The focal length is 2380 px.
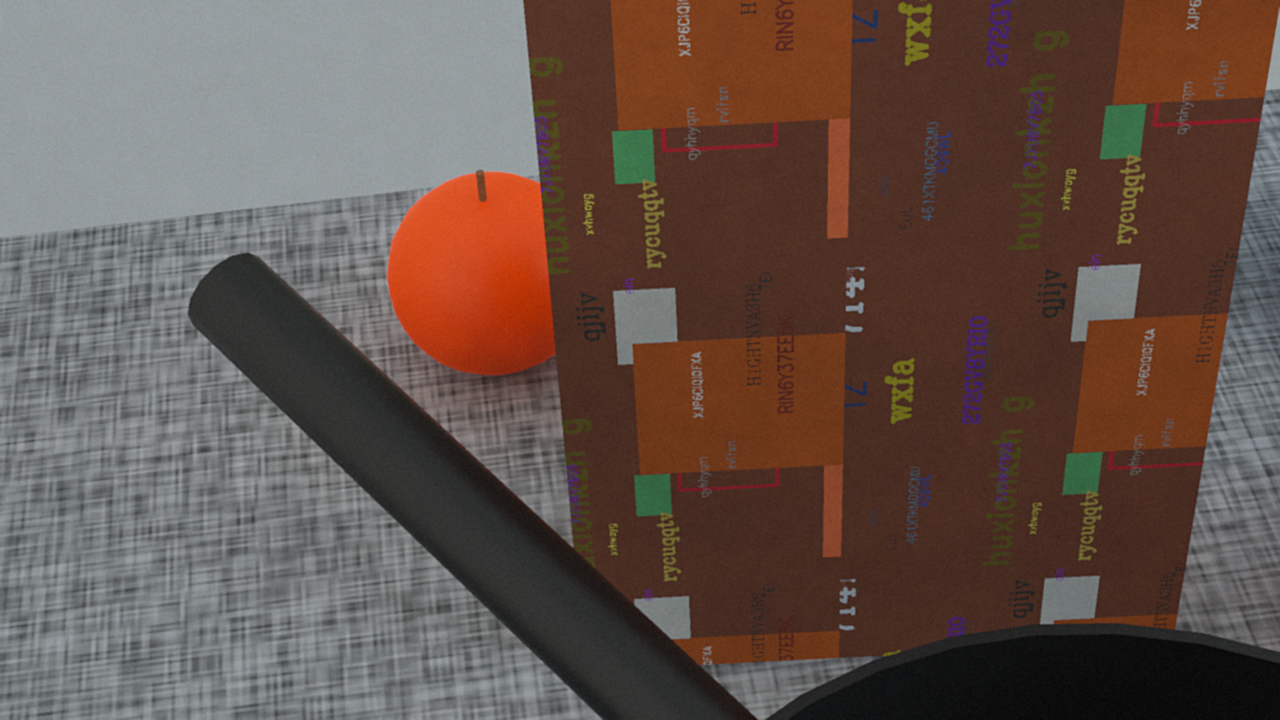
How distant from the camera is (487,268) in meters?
0.686

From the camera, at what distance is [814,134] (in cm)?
51.7

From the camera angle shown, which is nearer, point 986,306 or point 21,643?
point 986,306

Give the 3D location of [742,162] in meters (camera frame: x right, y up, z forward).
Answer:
(0.022, 0.043, 0.522)

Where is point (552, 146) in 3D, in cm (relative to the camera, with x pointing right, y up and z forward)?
(-1.9, 4.6, 51.7)

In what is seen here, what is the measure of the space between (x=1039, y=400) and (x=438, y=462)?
6.01 inches

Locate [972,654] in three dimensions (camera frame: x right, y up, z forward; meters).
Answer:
(0.069, -0.061, 0.494)

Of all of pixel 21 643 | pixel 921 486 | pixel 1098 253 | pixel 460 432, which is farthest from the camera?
pixel 460 432

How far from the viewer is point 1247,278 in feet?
2.438

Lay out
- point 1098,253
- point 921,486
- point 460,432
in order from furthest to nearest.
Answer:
point 460,432 → point 921,486 → point 1098,253

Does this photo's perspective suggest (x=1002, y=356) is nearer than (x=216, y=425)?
Yes

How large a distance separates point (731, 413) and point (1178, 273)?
0.361 ft

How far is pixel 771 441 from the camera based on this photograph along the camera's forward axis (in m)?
0.581

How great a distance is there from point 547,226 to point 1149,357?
0.148m

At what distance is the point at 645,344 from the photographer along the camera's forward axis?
55.8cm

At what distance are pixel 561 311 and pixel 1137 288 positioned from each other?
0.133 m

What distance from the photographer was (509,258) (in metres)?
0.687

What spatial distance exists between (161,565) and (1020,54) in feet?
0.988

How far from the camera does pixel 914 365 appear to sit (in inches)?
22.25

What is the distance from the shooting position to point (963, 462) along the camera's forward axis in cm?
58.8

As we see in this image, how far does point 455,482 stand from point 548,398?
0.207m

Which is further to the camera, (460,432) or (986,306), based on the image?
(460,432)

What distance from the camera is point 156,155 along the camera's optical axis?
6.404 ft
